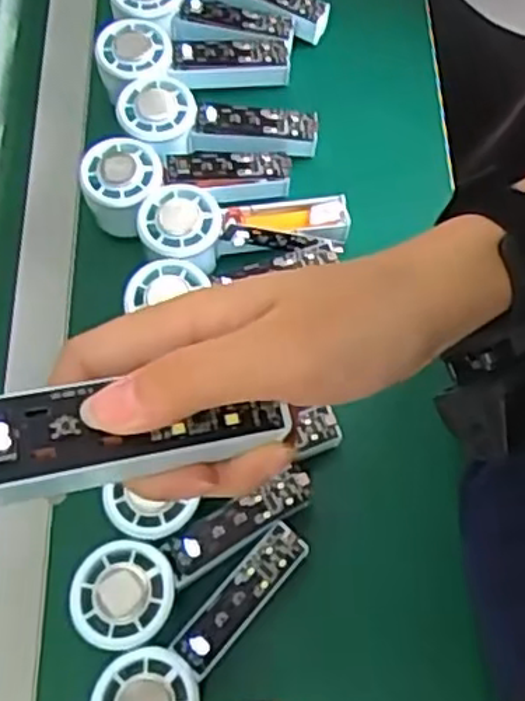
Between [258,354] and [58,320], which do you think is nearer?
[258,354]

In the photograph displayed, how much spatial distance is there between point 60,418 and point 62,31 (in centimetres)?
53.2

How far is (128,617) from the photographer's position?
1.601 ft

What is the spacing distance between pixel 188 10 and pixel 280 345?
1.591 feet

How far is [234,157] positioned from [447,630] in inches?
13.92

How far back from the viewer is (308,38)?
65.5 cm

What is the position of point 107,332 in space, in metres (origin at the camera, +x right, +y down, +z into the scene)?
(-0.047, -0.006, 0.257)

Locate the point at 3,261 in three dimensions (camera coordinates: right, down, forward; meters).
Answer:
(-0.197, -0.070, 0.639)

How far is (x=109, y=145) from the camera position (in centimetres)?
57.4

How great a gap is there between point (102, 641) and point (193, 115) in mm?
350

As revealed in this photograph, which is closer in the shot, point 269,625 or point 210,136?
point 269,625

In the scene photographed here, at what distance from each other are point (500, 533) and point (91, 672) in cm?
23.9

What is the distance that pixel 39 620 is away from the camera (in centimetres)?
48.2

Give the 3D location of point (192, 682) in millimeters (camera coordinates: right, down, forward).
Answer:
(-36, 177, 479)

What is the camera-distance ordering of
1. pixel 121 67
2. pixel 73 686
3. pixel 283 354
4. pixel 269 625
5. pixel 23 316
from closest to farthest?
1. pixel 283 354
2. pixel 73 686
3. pixel 269 625
4. pixel 121 67
5. pixel 23 316

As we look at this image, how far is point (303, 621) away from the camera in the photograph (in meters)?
0.54

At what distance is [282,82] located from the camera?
645 millimetres

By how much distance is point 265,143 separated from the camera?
60.5cm

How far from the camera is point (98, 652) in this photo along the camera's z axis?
18.89 inches

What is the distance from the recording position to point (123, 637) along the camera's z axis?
1.589ft

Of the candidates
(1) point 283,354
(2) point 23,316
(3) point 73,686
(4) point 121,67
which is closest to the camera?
(1) point 283,354

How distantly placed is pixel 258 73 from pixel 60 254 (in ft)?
0.78

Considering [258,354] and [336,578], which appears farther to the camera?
[336,578]
